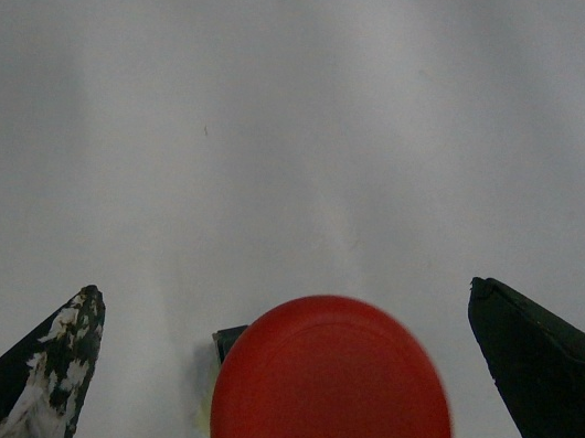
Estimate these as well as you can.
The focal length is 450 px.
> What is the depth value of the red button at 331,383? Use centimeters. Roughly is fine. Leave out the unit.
7
